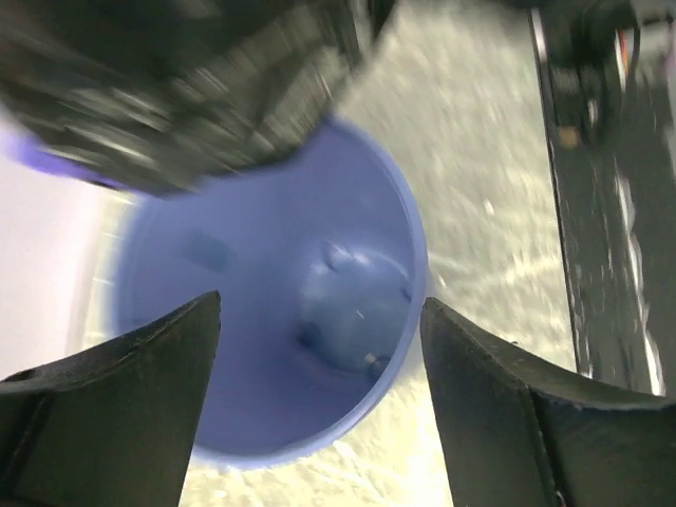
| camera depth of the spot at 632,268 | 0.436 m. |
| range to the spot at 534,303 | 0.463 m. |
| d(the spot at 393,123, the spot at 512,456) | 0.552 m. |
| larger camera distance the spot at 563,34 or the spot at 512,456 | The spot at 563,34. |
